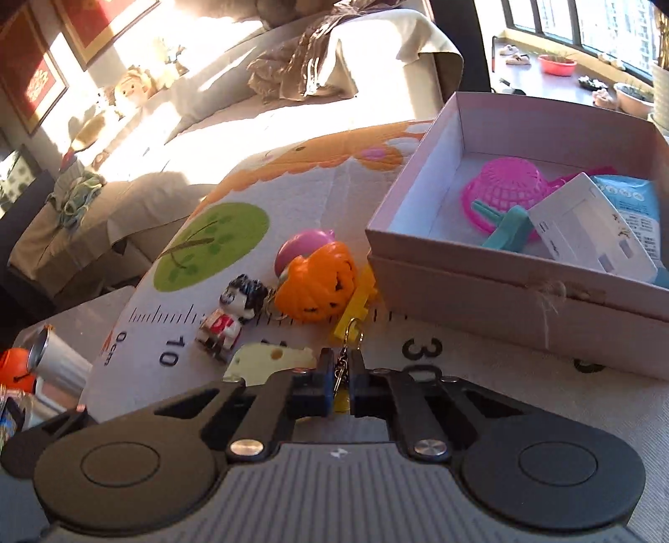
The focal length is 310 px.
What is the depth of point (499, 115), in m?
0.219
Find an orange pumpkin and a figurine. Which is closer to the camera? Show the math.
Orange pumpkin: pixel (317, 291), depth: about 18.2 cm
Figurine: pixel (242, 300), depth: about 21.2 cm
Depths: 18.2 < 21.2
Answer: orange pumpkin
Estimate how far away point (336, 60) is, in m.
0.664
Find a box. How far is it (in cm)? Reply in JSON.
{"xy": [435, 272], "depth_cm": 14.0}
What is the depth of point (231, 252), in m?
0.296
